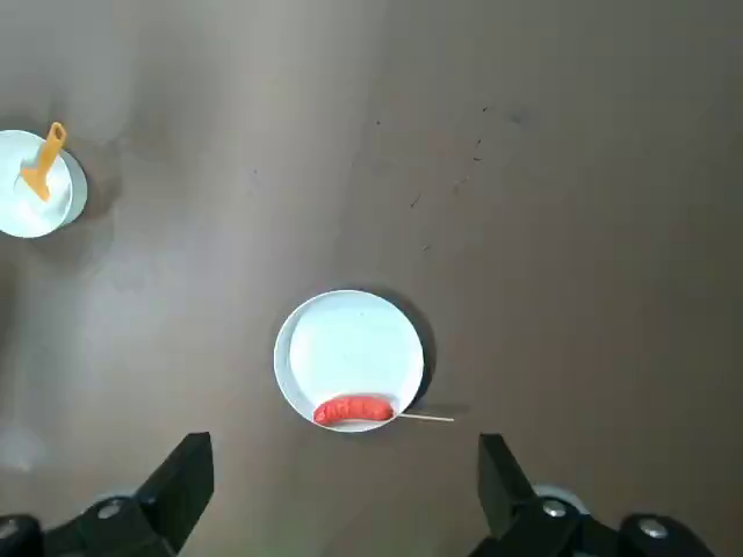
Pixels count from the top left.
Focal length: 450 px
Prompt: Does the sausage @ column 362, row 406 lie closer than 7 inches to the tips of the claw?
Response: No.

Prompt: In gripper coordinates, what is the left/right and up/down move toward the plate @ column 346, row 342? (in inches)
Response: 1.0 left / 2.8 down

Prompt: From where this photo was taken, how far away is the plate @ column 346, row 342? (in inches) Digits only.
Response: 22.1

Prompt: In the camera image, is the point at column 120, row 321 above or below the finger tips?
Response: Above.

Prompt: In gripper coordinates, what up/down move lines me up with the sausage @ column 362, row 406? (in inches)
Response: 5.7 down

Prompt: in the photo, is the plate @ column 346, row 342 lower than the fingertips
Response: No.

